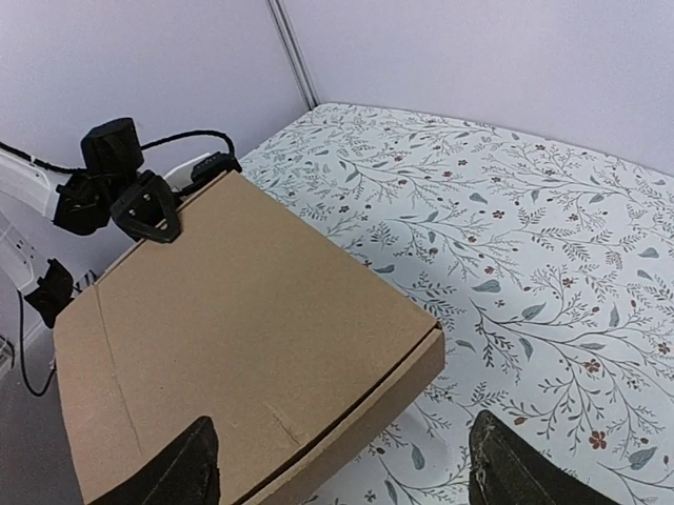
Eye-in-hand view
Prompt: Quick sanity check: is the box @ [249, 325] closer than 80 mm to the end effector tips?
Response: no

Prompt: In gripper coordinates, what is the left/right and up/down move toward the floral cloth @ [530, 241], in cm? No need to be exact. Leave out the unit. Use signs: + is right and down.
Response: [24, 7]

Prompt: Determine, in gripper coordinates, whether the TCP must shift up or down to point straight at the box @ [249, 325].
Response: down

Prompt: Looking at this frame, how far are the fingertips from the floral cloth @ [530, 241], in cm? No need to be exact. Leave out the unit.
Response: 40

